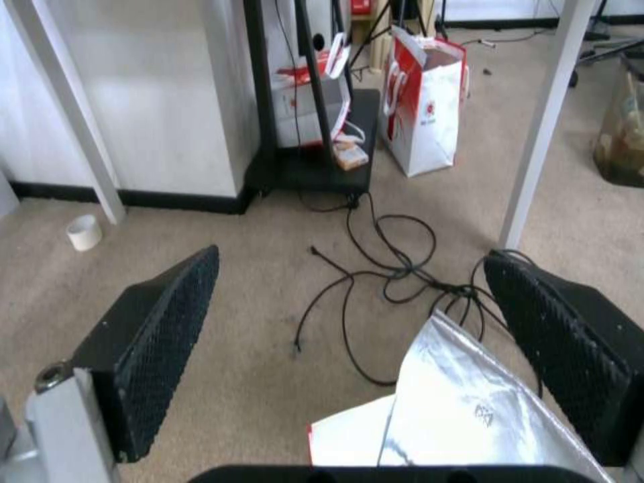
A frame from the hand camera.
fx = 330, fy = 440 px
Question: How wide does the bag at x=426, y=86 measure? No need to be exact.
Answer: Close to 0.27 meters.

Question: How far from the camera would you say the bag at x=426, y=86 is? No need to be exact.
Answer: Estimated at 1.02 meters.

